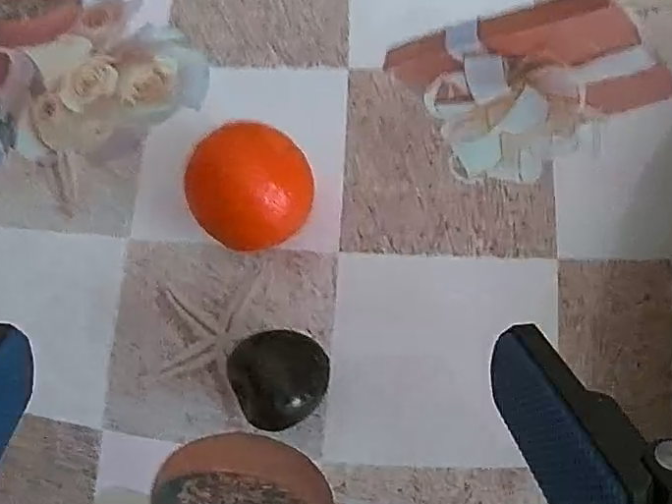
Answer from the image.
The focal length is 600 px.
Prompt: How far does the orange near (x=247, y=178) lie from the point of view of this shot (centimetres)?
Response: I'd say 15.4cm.

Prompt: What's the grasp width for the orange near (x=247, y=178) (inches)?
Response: It's about 1.3in across.

